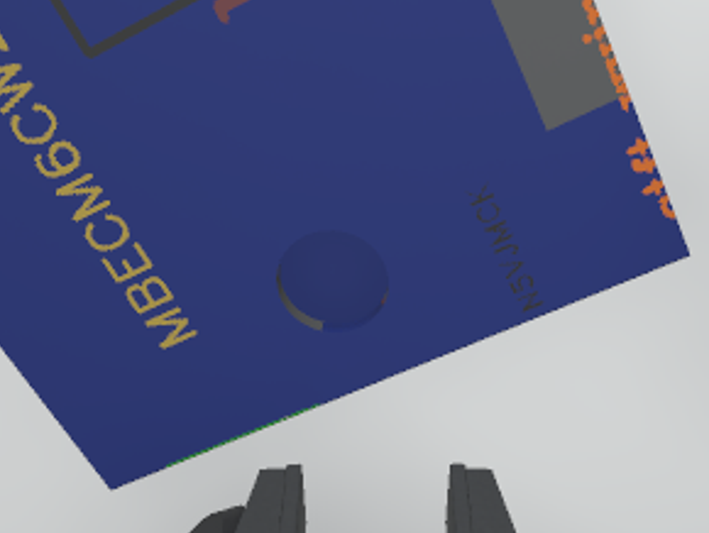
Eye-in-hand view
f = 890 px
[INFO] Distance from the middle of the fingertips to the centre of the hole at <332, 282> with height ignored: 15 mm
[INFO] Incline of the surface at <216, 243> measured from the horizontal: 0°
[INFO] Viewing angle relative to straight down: 24°
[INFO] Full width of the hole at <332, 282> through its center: 22 mm
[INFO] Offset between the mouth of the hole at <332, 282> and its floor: 4 mm
